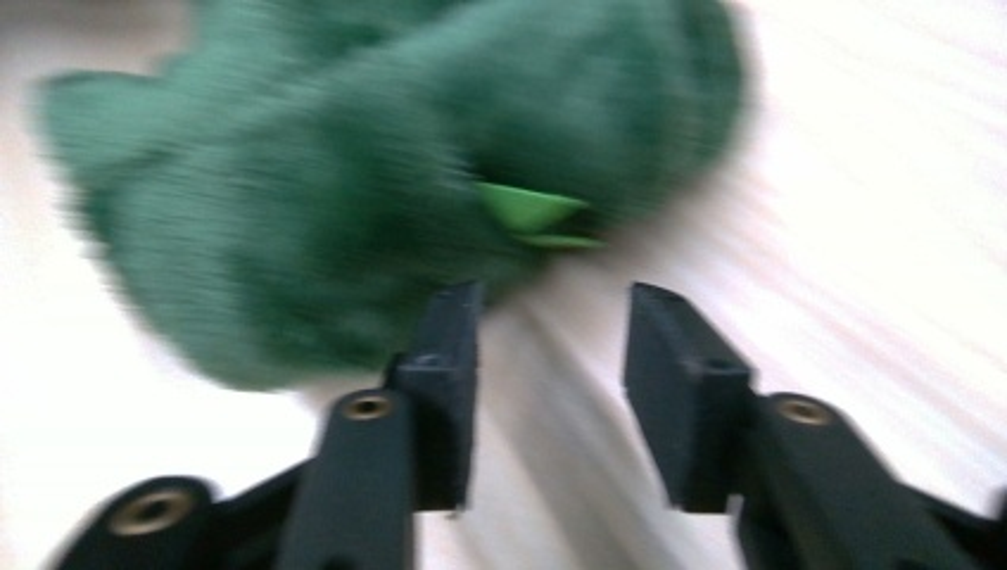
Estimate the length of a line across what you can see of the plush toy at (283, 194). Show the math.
Physical span ≈ 12.6 cm
Edge pixels: (79, 194), (661, 194)
Span in pixels = 661 - 79 = 582 px
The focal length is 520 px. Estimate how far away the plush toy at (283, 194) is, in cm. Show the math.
Depth = focal length × physical span / span in pixels = 520 × 12.6 / 582 = 11.3 cm
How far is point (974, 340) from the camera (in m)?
0.12
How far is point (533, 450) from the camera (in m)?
0.12
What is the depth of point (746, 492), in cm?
6.9
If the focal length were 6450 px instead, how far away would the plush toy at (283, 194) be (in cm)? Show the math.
Depth = focal length × physical span / span in pixels = 6450 × 12.6 / 582 = 139.6 cm
